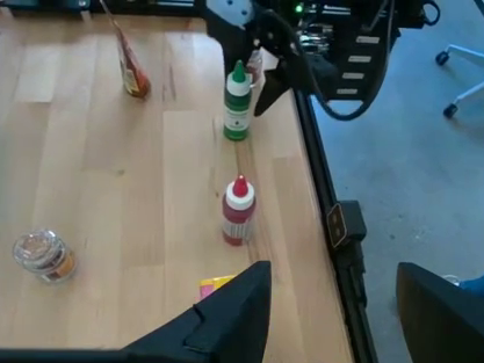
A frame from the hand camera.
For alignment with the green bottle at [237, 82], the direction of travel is left.
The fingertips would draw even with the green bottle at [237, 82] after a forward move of 14.5 in.
